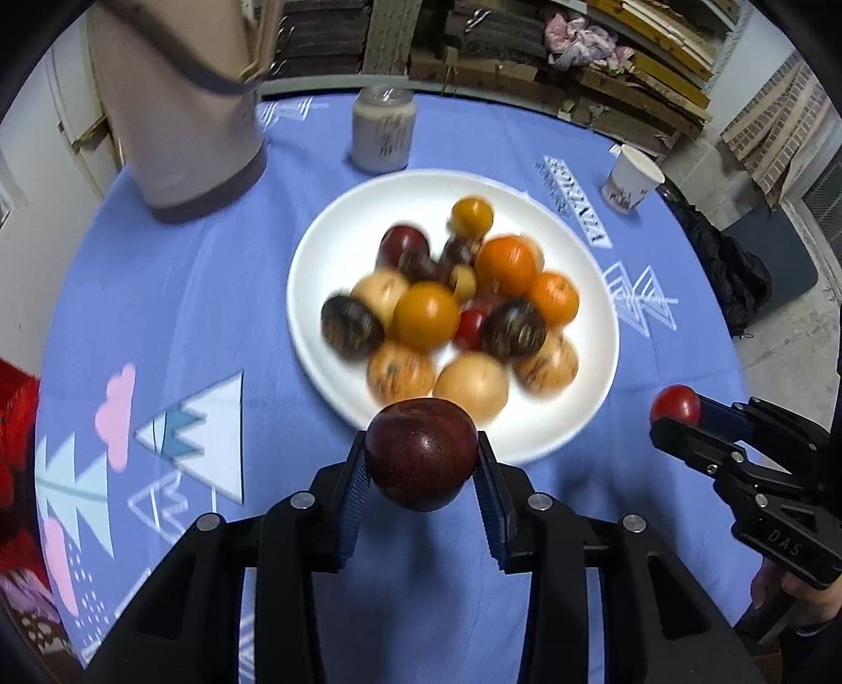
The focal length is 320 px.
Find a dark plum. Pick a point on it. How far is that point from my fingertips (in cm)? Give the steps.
Where the fingertips would meet: pixel (422, 442), depth ≈ 13.1 cm
Dark plum: pixel (421, 453), depth ≈ 9.2 cm
Forward = object depth - fingertip depth = 9.2 - 13.1 = -3.9 cm
Right of the fingertips ≈ 0.0 cm
Down from the fingertips ≈ -0.7 cm
Straight-line distance = √(forward² + right² + down²) = √((-3.9)² + 0.0² + (-0.7)²) = 4.0 cm
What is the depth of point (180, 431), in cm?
18.4
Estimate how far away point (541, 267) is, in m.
0.244
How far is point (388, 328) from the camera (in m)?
0.199
